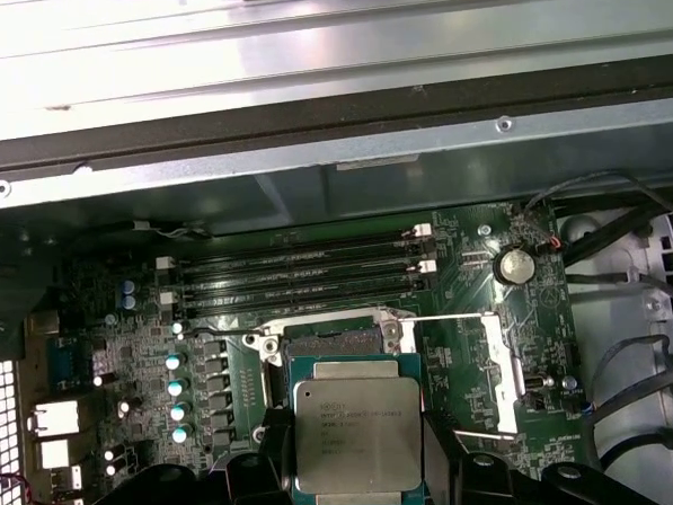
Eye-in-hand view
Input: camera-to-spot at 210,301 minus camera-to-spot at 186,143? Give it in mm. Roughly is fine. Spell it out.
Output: One hundred forty-three millimetres
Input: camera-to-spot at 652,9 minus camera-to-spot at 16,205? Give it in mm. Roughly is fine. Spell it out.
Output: One hundred seventy-four millimetres
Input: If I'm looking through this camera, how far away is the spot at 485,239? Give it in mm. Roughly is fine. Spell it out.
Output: Two hundred sixty-seven millimetres
